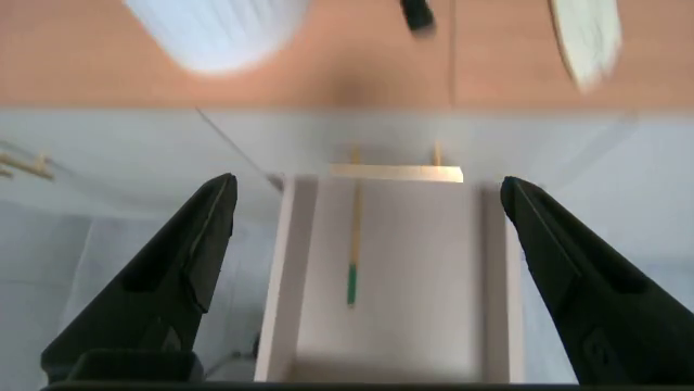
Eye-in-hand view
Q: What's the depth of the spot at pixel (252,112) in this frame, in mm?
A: 302 millimeters
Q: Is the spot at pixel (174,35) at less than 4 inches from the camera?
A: nope
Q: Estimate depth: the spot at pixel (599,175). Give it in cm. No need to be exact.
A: 39 centimeters
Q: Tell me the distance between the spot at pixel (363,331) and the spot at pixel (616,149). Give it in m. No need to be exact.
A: 0.47 meters
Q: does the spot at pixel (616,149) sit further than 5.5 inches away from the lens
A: yep
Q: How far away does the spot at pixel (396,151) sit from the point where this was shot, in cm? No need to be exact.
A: 38 centimeters
